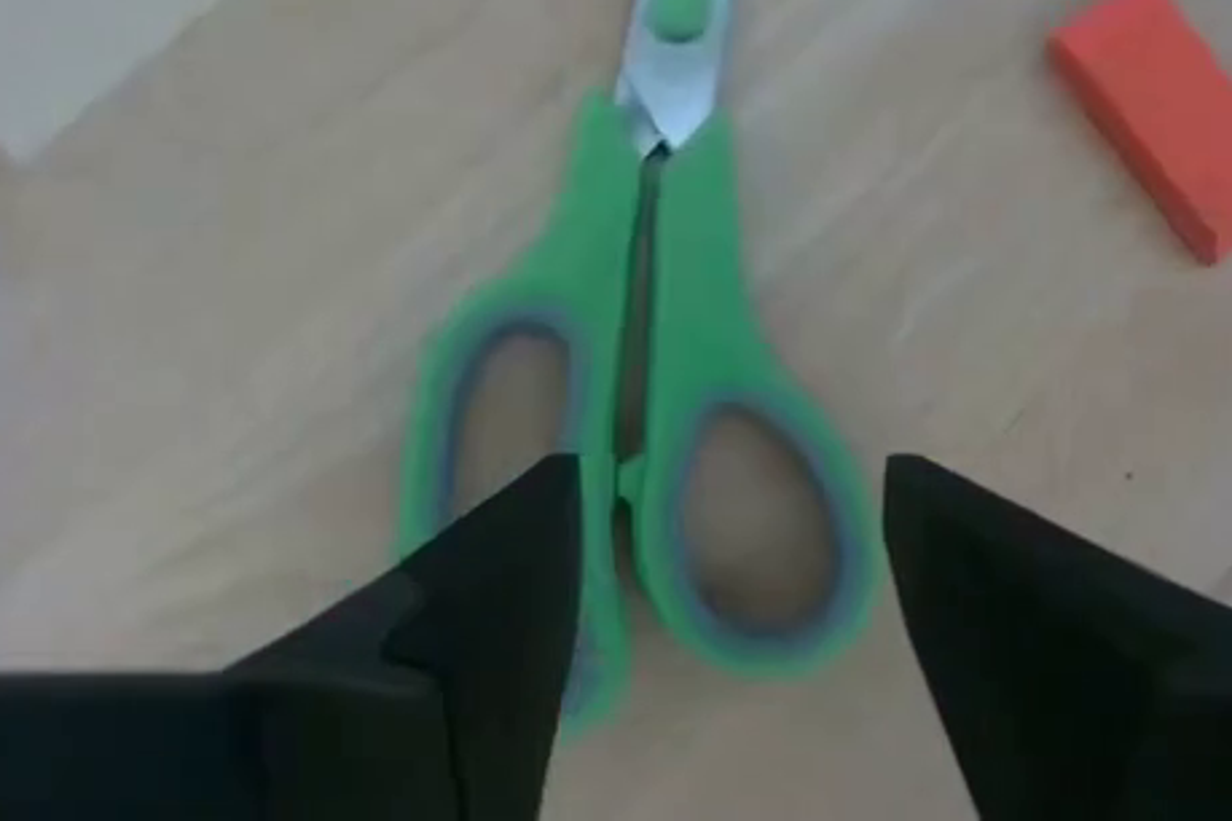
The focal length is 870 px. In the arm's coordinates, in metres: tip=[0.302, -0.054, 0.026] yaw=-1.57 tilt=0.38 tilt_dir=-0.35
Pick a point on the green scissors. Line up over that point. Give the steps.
Green scissors: at (699, 317)
Where the gripper would land: (702, 472)
Error right in the image ~ -0.001 m
Error up in the image ~ 0.024 m
Image right, in the arm's axes = (cos(yaw), sin(yaw)) = (cos(-1.57), sin(-1.57)) = (0.001, -1.000)
Image up, in the arm's axes = (-sin(yaw), cos(yaw)) = (1.000, 0.001)
Move = error right * image right + error up * image up = -0.001 * (0.001, -1.000) + 0.024 * (1.000, 0.001) = (0.024, 0.001) m
New position = tip + move = (0.302, -0.054) + (0.024, 0.001) = (0.326, -0.053) m
Length of the move = sqrt(0.024**2 + 0.001**2) = 0.024 m
Lined up to begin with (within 0.02 m)? 0.024 >= 0.02, so no
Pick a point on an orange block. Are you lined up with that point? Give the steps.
Orange block: at (1168, 116)
Where the gripper would land: (702, 472)
Error right in the image ~ 0.080 m
Error up in the image ~ 0.058 m
Image right, in the arm's axes = (cos(yaw), sin(yaw)) = (cos(-1.57), sin(-1.57)) = (0.001, -1.000)
Image up, in the arm's axes = (-sin(yaw), cos(yaw)) = (1.000, 0.001)
Move = error right * image right + error up * image up = 0.080 * (0.001, -1.000) + 0.058 * (1.000, 0.001) = (0.058, -0.080) m
New position = tip + move = (0.302, -0.054) + (0.058, -0.080) = (0.360, -0.134) m
Length of the move = sqrt(0.058**2 + (-0.080)**2) = 0.099 m
Lined up (within 0.02 m)? 0.099 >= 0.02, so no
